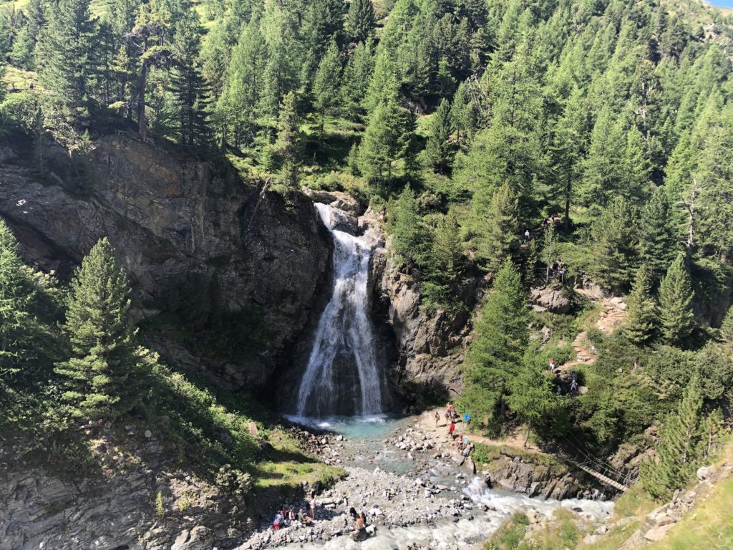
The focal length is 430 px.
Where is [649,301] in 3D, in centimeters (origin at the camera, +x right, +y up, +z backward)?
(2496, -230, -3788)

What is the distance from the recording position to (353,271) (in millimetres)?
49156

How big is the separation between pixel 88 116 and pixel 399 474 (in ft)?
143

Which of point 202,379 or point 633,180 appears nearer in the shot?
point 202,379

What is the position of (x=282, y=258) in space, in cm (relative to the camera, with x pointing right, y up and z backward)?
(-936, 179, -4781)

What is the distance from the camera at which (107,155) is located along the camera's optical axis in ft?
134

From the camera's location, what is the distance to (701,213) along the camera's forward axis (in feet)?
161

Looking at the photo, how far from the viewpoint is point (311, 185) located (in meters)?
54.8

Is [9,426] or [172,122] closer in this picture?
[9,426]

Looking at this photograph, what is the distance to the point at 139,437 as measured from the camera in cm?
2661

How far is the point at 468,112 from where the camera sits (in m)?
62.8

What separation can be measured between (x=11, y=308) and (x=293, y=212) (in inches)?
1154

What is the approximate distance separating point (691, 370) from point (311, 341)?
111 ft

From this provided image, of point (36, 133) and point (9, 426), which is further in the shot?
point (36, 133)

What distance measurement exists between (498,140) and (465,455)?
1338 inches

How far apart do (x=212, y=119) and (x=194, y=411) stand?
3104 centimetres

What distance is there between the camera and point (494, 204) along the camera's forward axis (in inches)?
1737

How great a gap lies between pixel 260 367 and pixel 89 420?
19192 mm

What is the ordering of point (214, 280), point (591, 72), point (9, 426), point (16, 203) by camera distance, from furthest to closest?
point (591, 72) > point (214, 280) > point (16, 203) > point (9, 426)

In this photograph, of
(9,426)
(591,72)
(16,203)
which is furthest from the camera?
(591,72)

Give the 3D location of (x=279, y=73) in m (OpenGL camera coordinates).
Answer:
(-12.61, 29.21, -62.28)

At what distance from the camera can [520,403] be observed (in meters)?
33.8

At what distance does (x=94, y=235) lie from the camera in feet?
126
